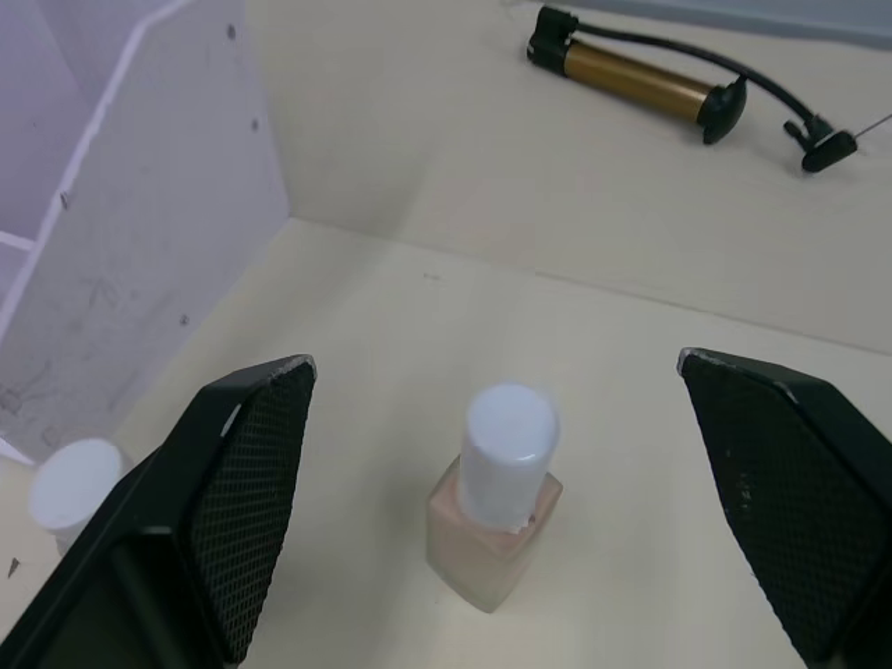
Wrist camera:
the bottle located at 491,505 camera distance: 149 millimetres
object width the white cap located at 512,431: 22 millimetres
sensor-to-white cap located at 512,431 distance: 133 millimetres
